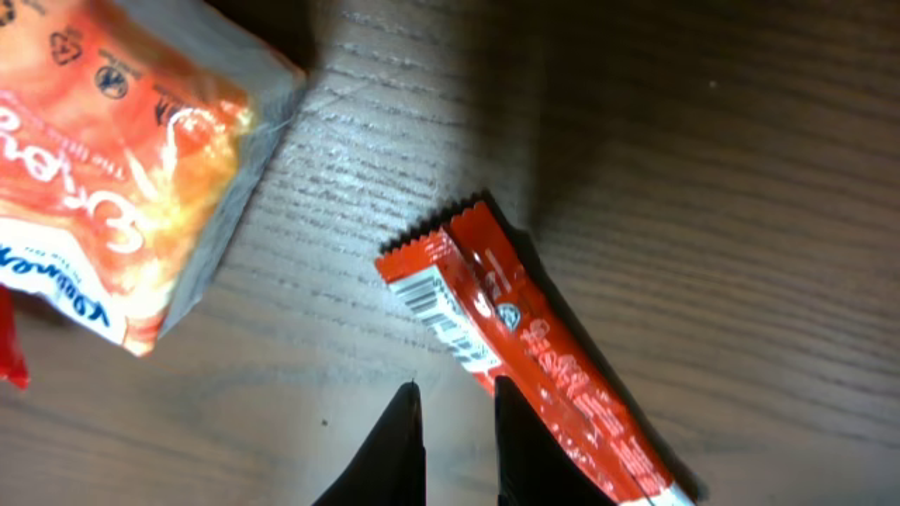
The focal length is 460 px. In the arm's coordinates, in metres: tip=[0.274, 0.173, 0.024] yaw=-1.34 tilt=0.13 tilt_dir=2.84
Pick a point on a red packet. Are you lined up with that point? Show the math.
Red packet: pixel (454, 273)
Where the gripper would land: (453, 324)
Offset right in the picture: about 0.001 m
Offset up in the picture: about 0.015 m
Picture right, in the arm's axes = (cos(yaw), sin(yaw)) = (cos(-1.34), sin(-1.34)) = (0.229, -0.973)
Picture up, in the arm's axes = (-sin(yaw), cos(yaw)) = (0.973, 0.229)
Move = offset right * picture right + offset up * picture up = 0.001 * (0.229, -0.973) + 0.015 * (0.973, 0.229) = (0.015, 0.002) m
New position = tip + move = (0.274, 0.173) + (0.015, 0.002) = (0.289, 0.175) m
Distance to move = sqrt(0.015^2 + 0.002^2) = 0.015 m
Lined up (within 0.02 m)? 0.015 < 0.02, so yes
